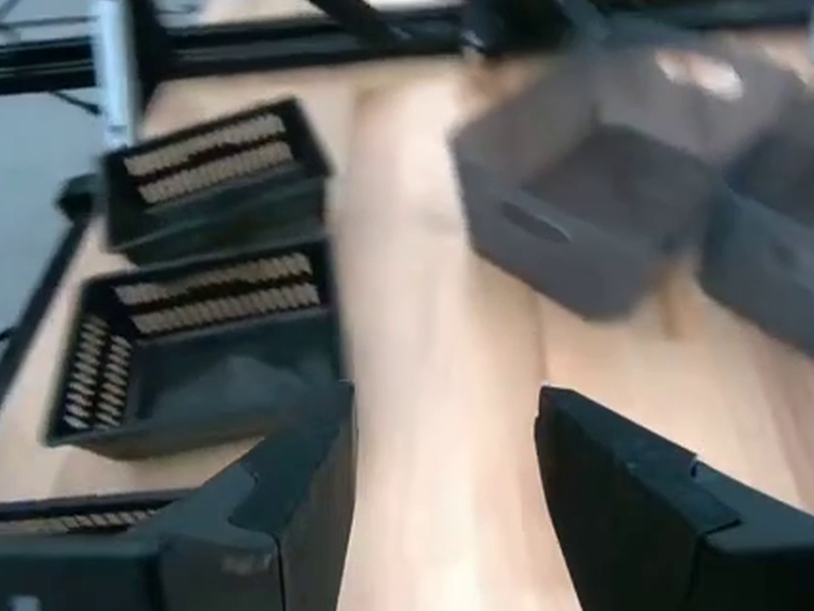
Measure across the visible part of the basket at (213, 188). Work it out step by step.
Physical span ≈ 15.7 cm
Opposite edges: (107, 211), (325, 160)
Span in the image = √((325 − 107)² + (211 − 160)²) = 224 px
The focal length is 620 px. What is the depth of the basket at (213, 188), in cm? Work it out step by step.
Distance = focal length × physical span ÷ span in the image = 620 × 15.7 ÷ 224 = 43.5 cm
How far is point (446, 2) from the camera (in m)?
0.62
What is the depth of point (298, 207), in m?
0.43
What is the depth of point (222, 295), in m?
0.39
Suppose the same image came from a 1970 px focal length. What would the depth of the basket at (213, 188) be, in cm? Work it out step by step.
Distance = focal length × physical span ÷ span in the image = 1970 × 15.7 ÷ 224 = 138.1 cm
